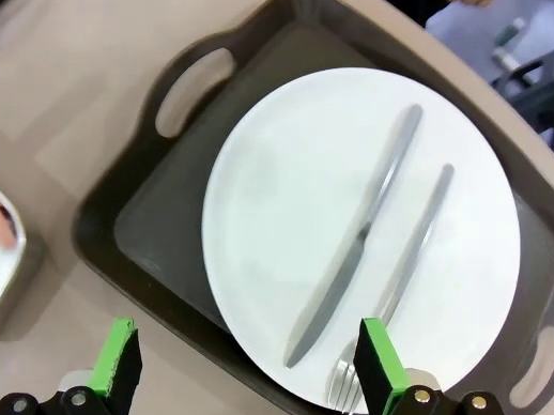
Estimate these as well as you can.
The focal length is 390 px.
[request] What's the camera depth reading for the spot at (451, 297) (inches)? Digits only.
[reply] 11.2
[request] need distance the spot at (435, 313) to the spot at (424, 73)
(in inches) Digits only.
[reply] 8.1
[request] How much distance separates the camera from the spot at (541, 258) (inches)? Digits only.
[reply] 12.3
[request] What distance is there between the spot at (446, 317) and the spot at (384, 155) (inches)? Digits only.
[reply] 5.4
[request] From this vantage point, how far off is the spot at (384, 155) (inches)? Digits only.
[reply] 11.8
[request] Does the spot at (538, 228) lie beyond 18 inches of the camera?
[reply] no
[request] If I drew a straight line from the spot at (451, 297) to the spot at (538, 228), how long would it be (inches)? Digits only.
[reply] 5.2
